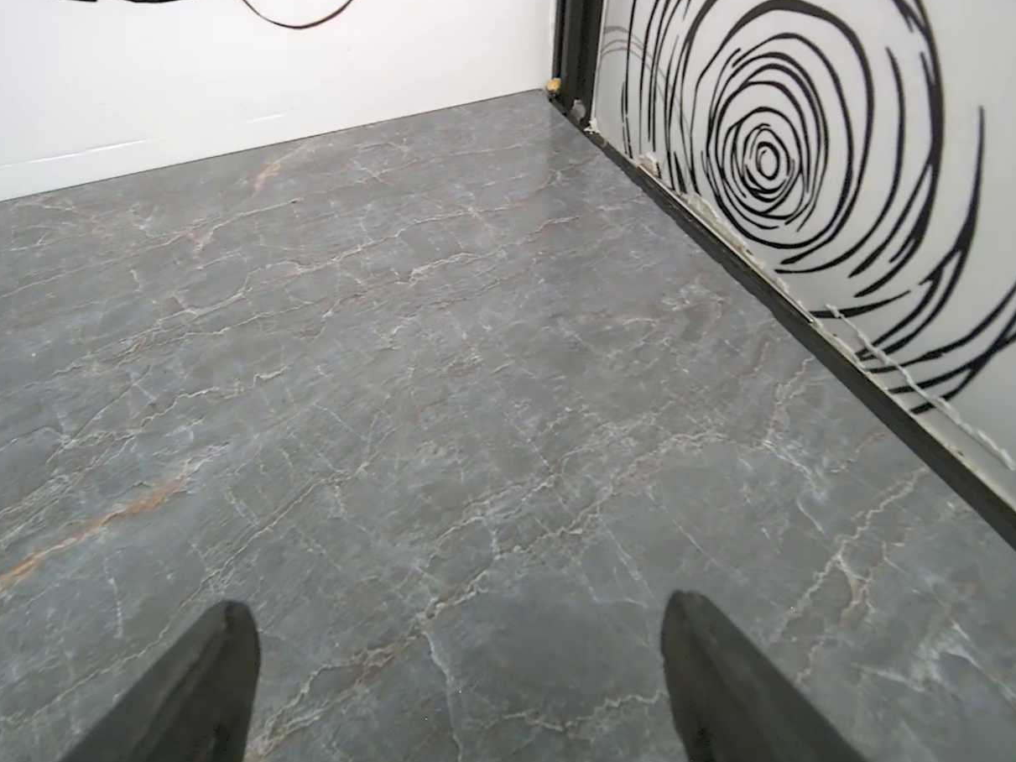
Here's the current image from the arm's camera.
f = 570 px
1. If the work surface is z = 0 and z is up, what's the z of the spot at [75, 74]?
2.2in
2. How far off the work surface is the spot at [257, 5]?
3.1in
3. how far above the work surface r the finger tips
3.7in
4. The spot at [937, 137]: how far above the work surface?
2.7in
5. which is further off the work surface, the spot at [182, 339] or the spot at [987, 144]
the spot at [987, 144]
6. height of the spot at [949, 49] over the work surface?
3.9in
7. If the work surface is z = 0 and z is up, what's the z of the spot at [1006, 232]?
1.9in
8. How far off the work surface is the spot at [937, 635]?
0.0in
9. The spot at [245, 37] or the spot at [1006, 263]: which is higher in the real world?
the spot at [245, 37]
